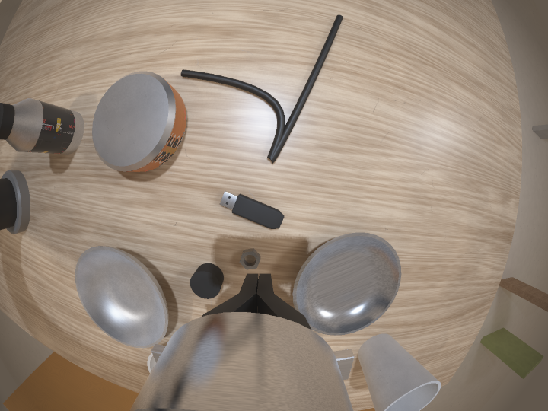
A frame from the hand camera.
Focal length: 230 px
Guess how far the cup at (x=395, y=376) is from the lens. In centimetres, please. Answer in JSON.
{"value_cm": 14.6}

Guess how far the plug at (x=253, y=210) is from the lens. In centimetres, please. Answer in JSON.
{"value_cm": 18.2}

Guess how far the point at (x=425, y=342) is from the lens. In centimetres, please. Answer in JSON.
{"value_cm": 22.7}

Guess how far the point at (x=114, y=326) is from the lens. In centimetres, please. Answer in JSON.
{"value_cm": 18.0}

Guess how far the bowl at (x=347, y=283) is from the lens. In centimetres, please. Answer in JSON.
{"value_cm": 20.1}

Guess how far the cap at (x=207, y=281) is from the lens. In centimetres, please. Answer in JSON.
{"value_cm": 17.8}

